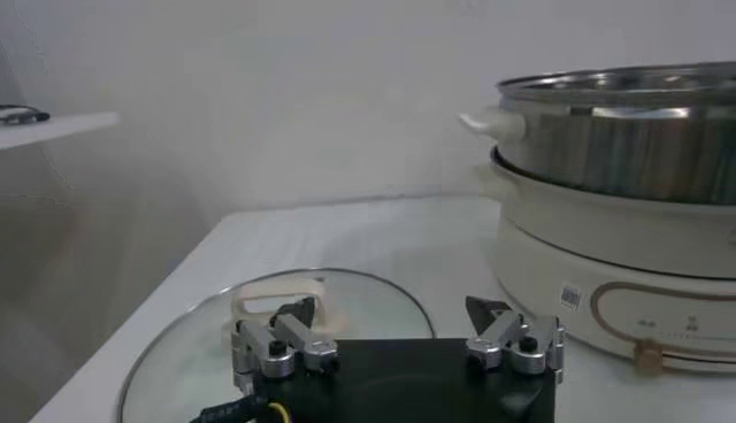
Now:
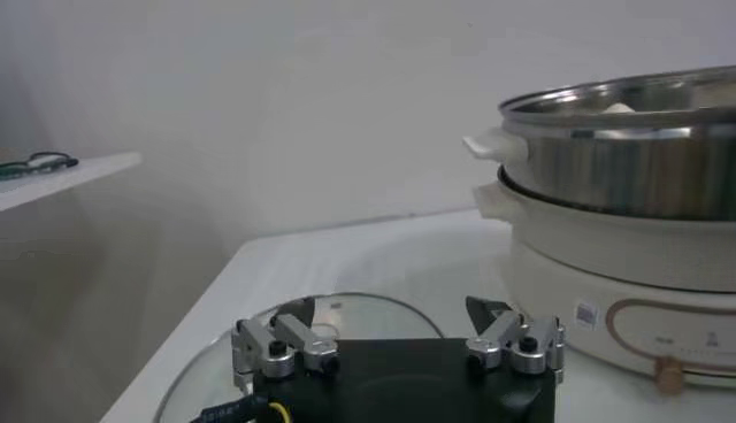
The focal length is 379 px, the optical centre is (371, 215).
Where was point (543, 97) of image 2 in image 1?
[541, 81]
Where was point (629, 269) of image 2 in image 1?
[618, 251]
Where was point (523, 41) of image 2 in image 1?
[522, 26]
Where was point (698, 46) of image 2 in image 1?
[692, 44]
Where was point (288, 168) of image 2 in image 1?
[274, 141]
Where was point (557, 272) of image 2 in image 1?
[544, 254]
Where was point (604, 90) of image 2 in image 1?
[602, 78]
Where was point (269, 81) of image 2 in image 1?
[260, 48]
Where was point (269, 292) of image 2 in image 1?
[250, 265]
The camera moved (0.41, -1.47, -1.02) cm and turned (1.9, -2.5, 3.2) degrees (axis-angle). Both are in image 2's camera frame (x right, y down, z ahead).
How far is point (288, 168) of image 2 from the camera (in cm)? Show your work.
Same point in image 1: (274, 141)
Lens distortion: small
Without the rotation = (274, 141) rotated by (-1.9, 2.5, -3.2) degrees = (288, 160)
Parallax in y = 160 - 168 = -8 px, too small to triangulate
Depth ≈ 71.2 cm
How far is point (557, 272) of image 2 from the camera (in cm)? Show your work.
Same point in image 1: (544, 254)
Lens distortion: small
Without the rotation = (544, 254) rotated by (-1.9, 2.5, -3.2) degrees = (567, 257)
Parallax in y = 257 - 272 = -15 px
Pixels from centre = 257 - 215 = 42 px
Depth = (focal length × move down - pixels from centre × move ahead) / parallax = (379 × (-1.47) - 42 × (-1.02)) / (-15) = (-557.13 - (-42.84)) / (-15) = -514.29 / (-15) = 34.3 cm
